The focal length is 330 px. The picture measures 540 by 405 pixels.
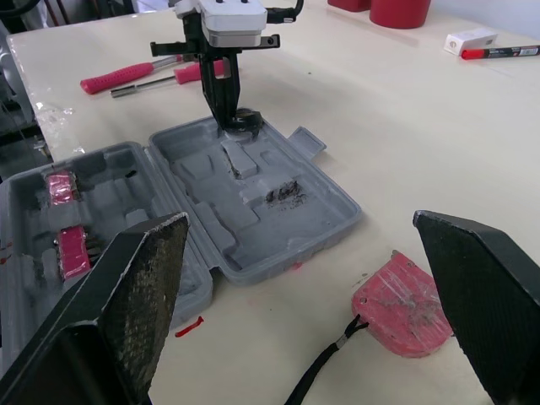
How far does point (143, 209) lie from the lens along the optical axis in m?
0.275

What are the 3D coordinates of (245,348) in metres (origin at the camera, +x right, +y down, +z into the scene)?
(-0.015, 0.090, 0.204)

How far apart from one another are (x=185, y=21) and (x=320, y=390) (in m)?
0.300

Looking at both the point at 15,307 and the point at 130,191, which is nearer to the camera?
the point at 15,307

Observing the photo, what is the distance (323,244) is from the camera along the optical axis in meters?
0.249

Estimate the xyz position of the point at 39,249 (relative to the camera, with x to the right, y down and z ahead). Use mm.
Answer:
(-173, 36, 248)

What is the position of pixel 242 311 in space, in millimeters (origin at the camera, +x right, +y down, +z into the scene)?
(-18, 73, 220)

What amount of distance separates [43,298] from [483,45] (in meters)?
0.673

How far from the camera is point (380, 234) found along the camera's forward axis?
26.7 centimetres

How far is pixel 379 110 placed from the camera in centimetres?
41.4

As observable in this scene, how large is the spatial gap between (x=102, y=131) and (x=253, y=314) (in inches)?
11.48

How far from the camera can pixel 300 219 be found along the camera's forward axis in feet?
0.886

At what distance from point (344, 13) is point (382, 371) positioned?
2.447 ft

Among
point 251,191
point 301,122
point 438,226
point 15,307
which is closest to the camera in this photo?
point 438,226

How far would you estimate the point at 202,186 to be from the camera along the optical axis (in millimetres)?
299

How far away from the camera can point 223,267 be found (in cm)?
22.6

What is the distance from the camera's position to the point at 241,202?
28.4 cm

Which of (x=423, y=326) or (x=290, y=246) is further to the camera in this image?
(x=290, y=246)

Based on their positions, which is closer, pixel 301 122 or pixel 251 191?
pixel 251 191

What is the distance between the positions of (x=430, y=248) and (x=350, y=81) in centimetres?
42.7

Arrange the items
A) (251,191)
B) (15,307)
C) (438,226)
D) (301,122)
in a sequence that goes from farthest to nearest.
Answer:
(301,122) > (251,191) > (15,307) > (438,226)

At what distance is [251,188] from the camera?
0.294 meters

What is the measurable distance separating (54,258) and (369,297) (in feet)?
0.720
